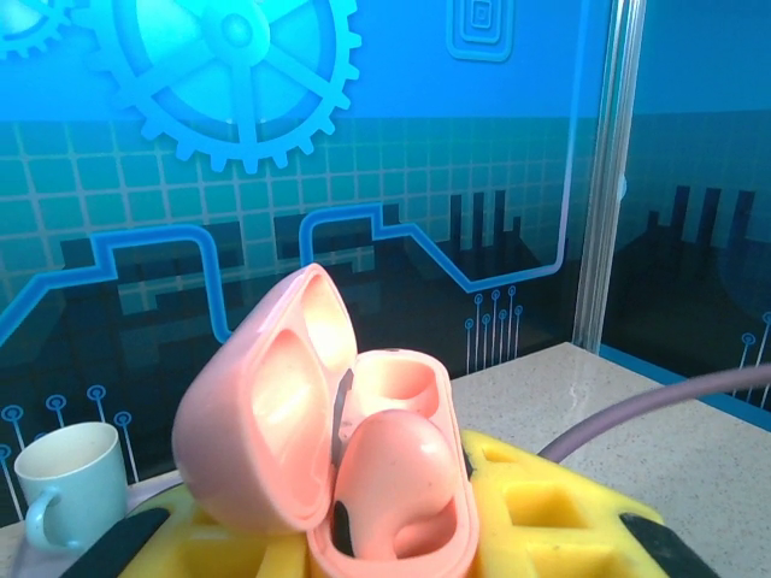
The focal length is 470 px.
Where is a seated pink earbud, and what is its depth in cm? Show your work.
Location: (398, 476)
Endpoints: (339, 470), (445, 505)
Apparent span = sqrt((445 - 339)^2 + (505 - 470)^2) = 112 px
Actual span ≈ 1.4 cm
Depth = focal length * actual span / apparent span = 470 * 1.4 / 112 = 5.9 cm
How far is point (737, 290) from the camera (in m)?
0.680
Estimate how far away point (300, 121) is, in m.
0.543
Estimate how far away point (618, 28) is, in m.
0.735
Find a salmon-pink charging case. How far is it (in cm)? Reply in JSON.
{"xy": [253, 432], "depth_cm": 4.8}
